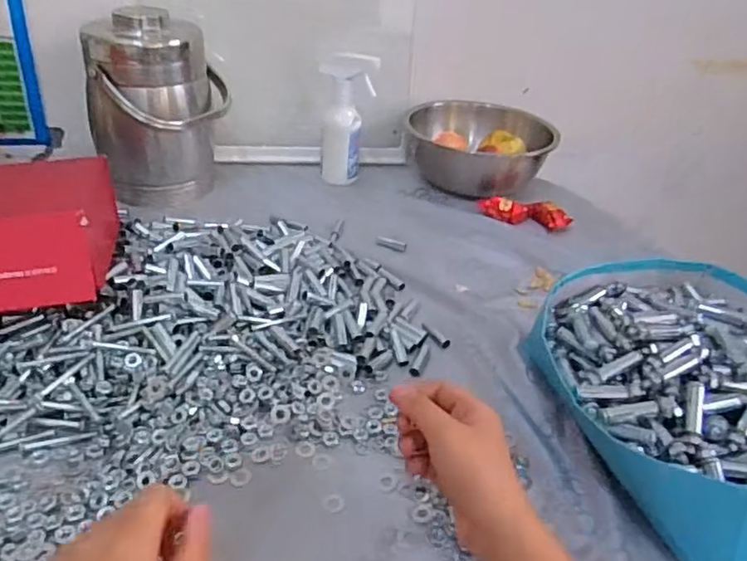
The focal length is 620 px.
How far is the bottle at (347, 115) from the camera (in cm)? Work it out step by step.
Edges: (349, 53), (349, 184)
Physical size ≈ 19.5 cm
Apparent size = 184 - 53 = 131 px
Distance from the camera = focal length · physical size / apparent size = 620 · 19.5 / 131 = 92.3 cm
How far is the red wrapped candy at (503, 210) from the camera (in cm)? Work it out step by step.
Edges: (477, 202), (528, 217)
Physical size ≈ 7.6 cm
Apparent size = √((528 - 477)² + (217 - 202)²) = 53 px
Distance from the camera = focal length · physical size / apparent size = 620 · 7.6 / 53 = 88.9 cm
